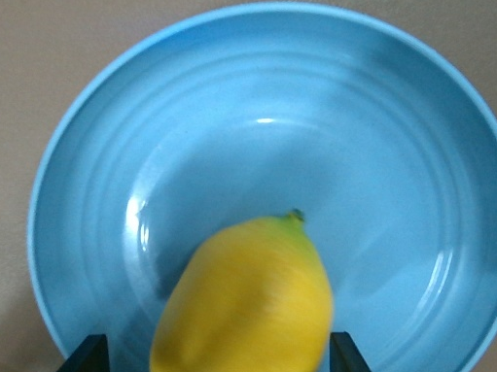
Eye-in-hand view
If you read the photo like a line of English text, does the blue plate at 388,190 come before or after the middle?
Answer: after
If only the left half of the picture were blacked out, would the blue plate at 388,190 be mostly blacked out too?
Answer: no
